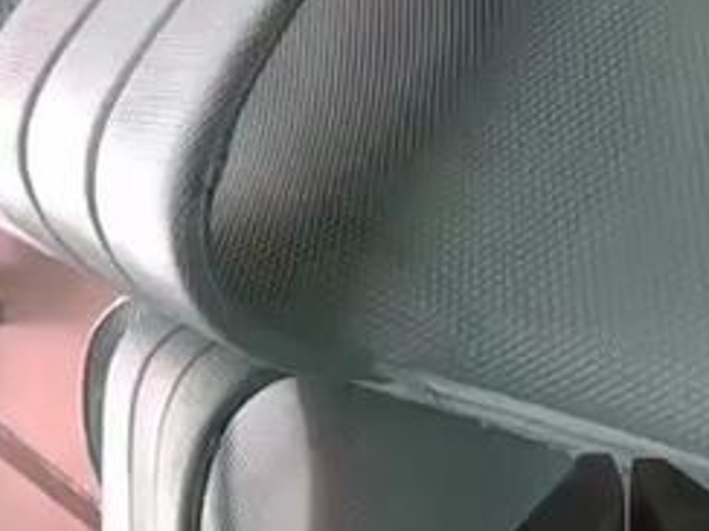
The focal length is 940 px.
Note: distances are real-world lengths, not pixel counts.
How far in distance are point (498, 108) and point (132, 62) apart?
0.175 ft

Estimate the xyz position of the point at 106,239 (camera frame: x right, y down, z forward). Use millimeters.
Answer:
(-35, -3, 146)

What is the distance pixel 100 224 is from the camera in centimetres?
14.6

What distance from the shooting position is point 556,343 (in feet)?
0.439

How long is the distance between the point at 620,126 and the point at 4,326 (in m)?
2.759

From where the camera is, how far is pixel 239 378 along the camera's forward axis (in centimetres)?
16.3

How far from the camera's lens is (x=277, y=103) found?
154mm

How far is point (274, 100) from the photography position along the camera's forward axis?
0.154m

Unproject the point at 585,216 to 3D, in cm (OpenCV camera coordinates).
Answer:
(3.4, -0.7, 13.7)

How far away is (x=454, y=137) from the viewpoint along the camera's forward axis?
0.146m

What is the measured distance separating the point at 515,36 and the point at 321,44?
3.1 cm

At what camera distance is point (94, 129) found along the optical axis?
14.6 cm

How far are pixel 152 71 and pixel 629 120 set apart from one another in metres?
0.069

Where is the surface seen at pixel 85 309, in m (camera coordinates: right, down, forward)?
(-0.619, 0.109, 2.384)

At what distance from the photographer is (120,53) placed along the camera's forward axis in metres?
0.148

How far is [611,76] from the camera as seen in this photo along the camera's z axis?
0.141m

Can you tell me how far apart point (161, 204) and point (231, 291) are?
0.019 m

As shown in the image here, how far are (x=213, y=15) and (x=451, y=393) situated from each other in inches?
2.50
